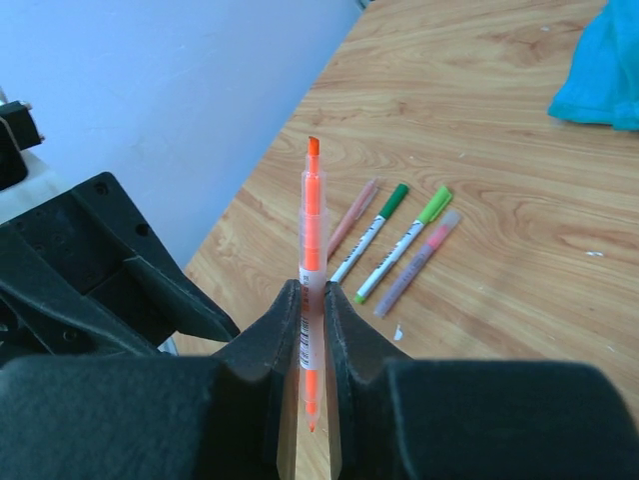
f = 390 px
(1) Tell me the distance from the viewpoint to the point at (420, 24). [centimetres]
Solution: Depth: 57.7 centimeters.
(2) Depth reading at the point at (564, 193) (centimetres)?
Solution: Approximately 30.0 centimeters.
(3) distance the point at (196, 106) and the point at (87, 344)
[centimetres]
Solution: 59.3 centimeters or so.
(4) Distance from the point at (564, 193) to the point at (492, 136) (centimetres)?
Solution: Close to 10.3 centimeters.
